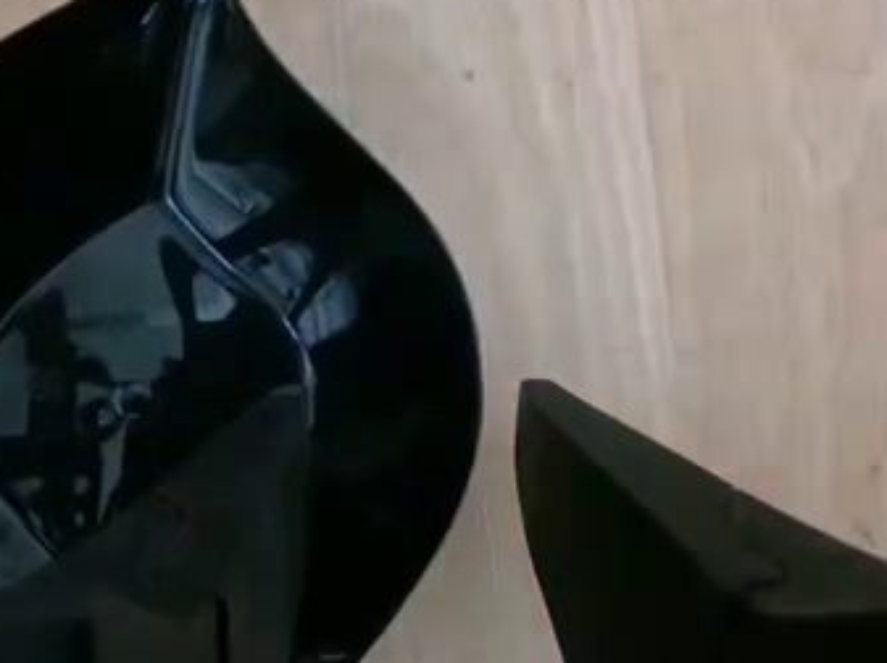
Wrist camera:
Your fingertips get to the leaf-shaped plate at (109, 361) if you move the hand 3.8 cm left, 0.6 cm up and 0.3 cm forward.
